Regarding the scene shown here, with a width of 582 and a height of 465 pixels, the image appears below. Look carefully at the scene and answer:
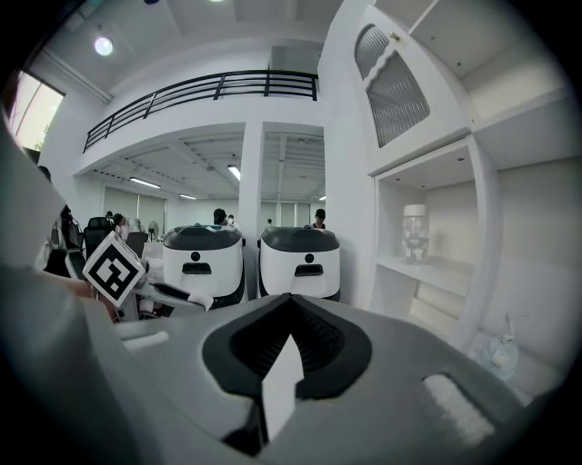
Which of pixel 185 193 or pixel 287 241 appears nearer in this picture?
pixel 287 241

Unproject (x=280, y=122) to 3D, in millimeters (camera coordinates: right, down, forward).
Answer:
(-134, -1285, 1416)

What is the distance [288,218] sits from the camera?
20.143ft

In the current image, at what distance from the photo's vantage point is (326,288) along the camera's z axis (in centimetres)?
76.6

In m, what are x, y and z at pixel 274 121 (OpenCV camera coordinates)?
(-0.211, -1.295, 1.406)

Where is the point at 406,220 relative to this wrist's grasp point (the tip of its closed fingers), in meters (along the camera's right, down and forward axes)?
(0.294, -0.073, 0.177)

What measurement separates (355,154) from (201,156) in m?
3.054

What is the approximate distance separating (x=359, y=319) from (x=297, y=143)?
2.664 meters

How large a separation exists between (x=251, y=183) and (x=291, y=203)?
4.818 m

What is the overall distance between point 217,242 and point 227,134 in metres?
2.117

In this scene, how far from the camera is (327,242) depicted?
793 millimetres

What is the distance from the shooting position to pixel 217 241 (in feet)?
2.409

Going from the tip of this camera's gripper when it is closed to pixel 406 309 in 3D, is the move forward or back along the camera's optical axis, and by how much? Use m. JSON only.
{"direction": "forward", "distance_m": 0.279}

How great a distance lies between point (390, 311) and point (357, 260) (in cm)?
49.6

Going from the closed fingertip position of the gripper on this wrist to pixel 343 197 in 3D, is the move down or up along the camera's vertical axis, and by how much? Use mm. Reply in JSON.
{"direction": "up", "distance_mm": 307}

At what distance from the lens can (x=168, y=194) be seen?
479.8cm

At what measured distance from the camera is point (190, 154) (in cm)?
214.4

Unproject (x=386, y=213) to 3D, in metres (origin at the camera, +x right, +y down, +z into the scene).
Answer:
(0.278, -0.042, 0.353)

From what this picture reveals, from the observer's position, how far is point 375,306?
14.28 inches

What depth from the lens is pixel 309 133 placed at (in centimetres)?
162.9

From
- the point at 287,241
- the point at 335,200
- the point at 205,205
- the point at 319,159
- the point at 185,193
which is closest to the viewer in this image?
the point at 287,241

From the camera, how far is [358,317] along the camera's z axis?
6.8 centimetres

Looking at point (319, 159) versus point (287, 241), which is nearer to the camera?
point (287, 241)

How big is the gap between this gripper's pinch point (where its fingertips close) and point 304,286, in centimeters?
70.4

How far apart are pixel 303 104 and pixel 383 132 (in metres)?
1.772

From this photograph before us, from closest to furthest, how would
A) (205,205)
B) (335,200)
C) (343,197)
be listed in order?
(343,197) → (335,200) → (205,205)
